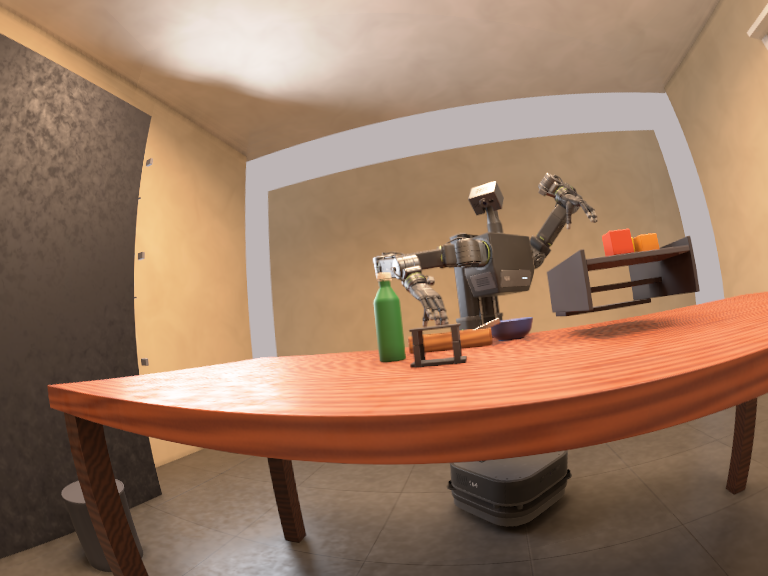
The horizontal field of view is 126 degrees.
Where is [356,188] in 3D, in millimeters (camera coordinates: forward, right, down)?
(4445, -360, -1302)

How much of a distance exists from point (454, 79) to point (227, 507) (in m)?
3.487

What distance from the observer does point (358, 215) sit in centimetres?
440.4

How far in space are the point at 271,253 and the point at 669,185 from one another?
5.515m

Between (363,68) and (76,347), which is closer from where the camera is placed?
(76,347)

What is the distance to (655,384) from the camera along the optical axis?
0.771 feet

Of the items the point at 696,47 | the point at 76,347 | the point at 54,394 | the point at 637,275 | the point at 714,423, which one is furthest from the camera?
the point at 696,47

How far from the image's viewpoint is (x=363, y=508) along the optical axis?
1.458m

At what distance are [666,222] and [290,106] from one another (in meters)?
4.502

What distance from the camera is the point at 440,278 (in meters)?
4.067

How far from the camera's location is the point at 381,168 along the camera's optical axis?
172.35 inches

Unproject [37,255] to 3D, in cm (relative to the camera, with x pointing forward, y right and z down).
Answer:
(103.3, -158.2, -14.8)

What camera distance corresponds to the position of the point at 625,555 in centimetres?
71.6

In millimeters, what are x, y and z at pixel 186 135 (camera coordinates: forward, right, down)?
(2610, -1786, -1379)

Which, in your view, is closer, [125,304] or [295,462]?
[125,304]

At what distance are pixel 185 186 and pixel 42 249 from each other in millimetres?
1705

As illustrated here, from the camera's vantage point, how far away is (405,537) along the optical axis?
116.8cm

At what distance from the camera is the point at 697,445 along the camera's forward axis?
3.950ft

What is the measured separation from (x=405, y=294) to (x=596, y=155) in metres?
3.044

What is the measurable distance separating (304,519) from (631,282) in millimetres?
1605

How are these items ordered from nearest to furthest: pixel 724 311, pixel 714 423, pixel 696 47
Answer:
pixel 724 311
pixel 714 423
pixel 696 47

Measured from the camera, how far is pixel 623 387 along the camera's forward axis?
9.62 inches

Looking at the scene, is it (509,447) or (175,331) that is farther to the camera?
(175,331)
